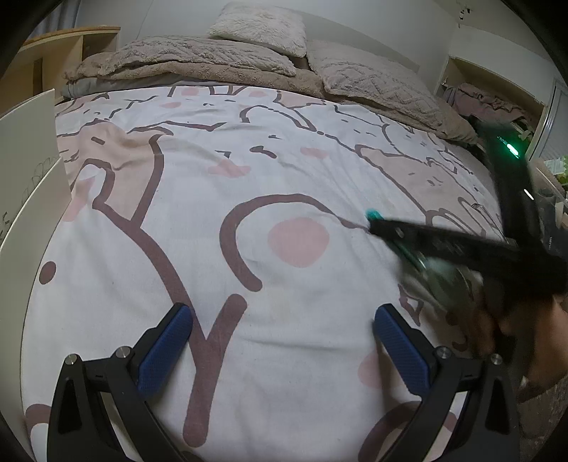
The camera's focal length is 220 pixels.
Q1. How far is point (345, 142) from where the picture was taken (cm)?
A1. 32.4 centimetres or so.

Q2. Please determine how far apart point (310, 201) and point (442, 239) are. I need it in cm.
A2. approx 11.4 centimetres

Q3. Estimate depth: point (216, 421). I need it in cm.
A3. 6.9 centimetres.

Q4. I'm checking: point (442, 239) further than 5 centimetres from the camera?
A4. yes

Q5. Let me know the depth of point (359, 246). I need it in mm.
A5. Its depth is about 160 millimetres.

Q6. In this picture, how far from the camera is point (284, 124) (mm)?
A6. Maybe 317 millimetres.

